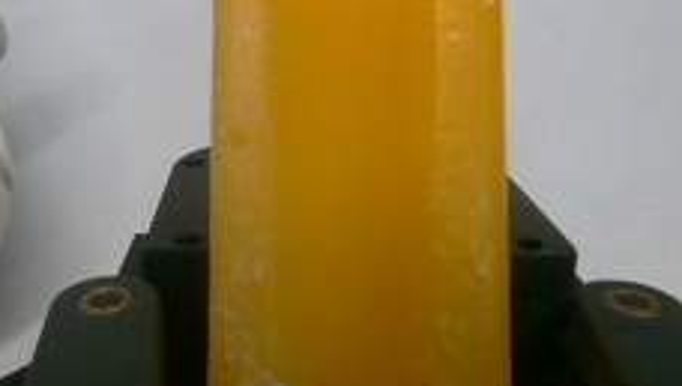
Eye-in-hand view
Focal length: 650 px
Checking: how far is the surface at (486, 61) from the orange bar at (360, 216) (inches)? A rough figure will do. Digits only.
1
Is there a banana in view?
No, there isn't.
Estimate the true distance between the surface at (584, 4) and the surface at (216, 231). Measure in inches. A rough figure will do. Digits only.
9
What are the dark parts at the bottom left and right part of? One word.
Gripper
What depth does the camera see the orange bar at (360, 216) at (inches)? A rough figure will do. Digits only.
3
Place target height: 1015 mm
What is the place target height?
1015 mm
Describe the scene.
A translucent yellow-orange bar stands out in the center, running from the top of the view to the bottom. Dark gripper parts with round holes sit on both sides of it. The background is a plain, pale grey-white surface, with part of a whitish object at the left edge.
